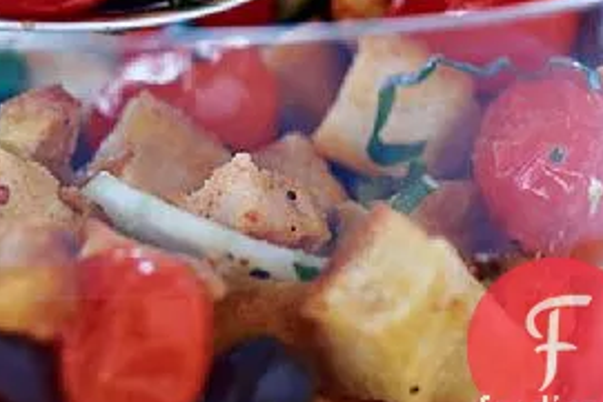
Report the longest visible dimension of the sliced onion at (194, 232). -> 33 millimeters
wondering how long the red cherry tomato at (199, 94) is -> 24 millimeters
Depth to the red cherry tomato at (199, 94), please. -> 399 millimeters
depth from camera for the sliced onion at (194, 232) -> 384 millimeters
